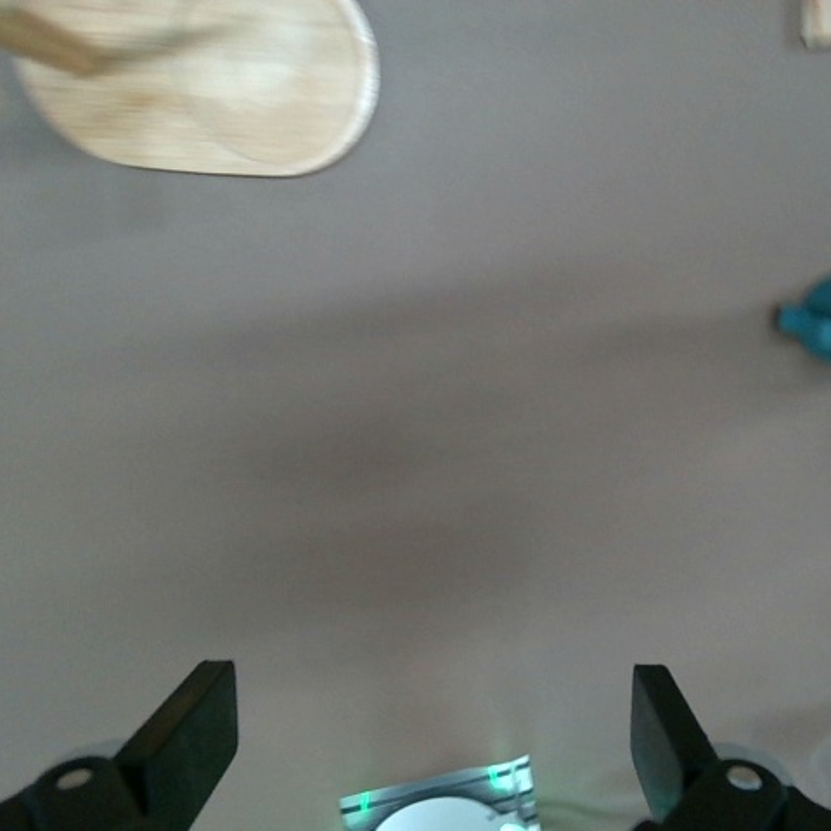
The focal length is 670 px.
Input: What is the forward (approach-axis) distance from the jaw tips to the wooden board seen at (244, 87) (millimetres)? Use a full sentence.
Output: The forward distance from the fingertips along the approach axis to the wooden board seen at (244, 87) is 297 millimetres.
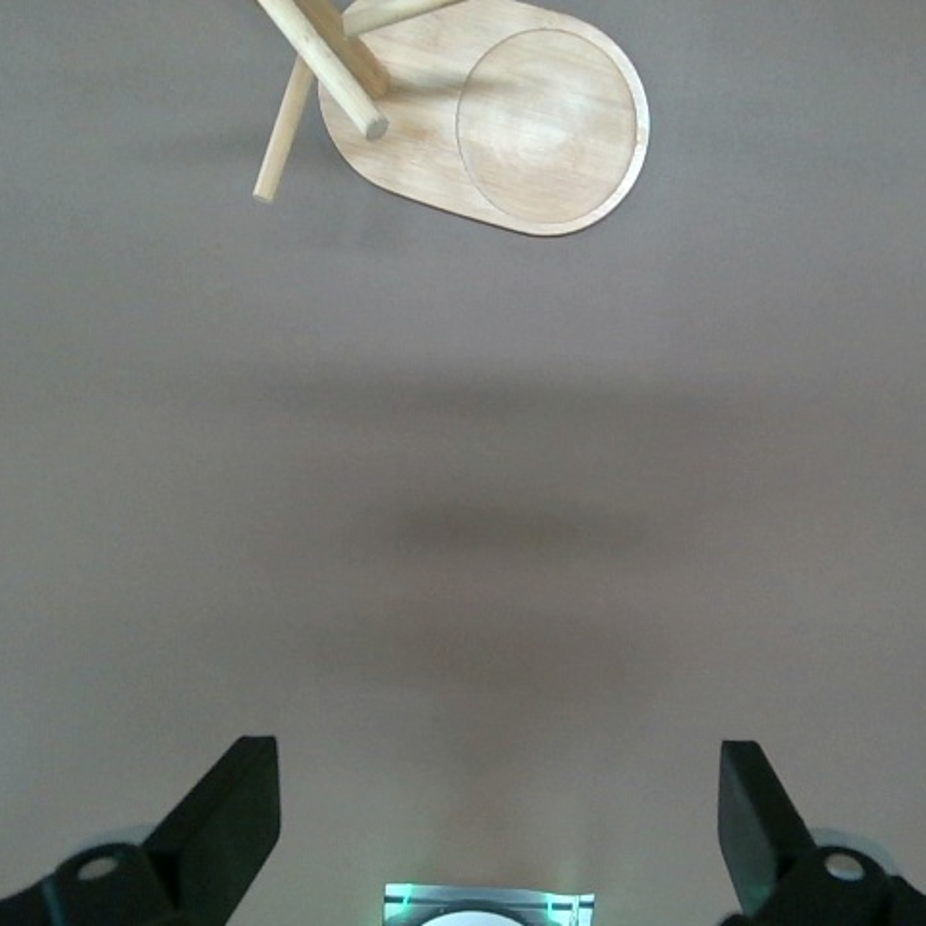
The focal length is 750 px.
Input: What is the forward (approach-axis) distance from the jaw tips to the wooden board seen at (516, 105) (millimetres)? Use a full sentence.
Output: The forward distance from the fingertips along the approach axis to the wooden board seen at (516, 105) is 348 millimetres.
